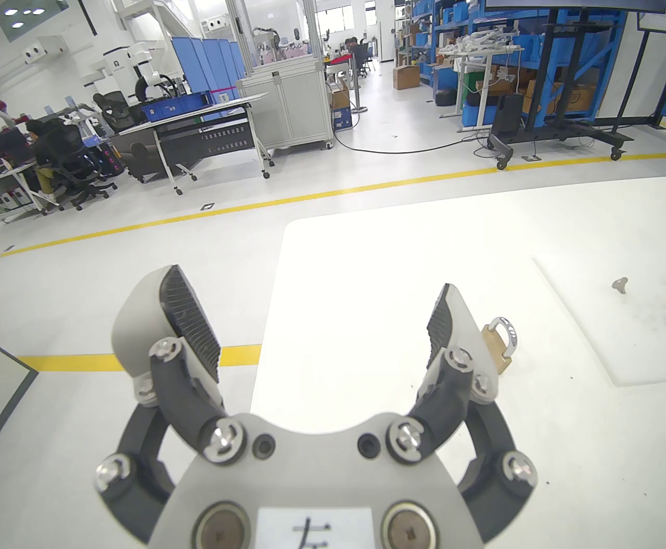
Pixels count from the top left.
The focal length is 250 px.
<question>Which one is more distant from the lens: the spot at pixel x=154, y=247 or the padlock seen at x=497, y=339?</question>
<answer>spot at pixel x=154, y=247</answer>
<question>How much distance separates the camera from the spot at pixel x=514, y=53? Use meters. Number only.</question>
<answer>2.31</answer>
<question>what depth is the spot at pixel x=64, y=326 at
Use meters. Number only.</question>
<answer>1.56</answer>
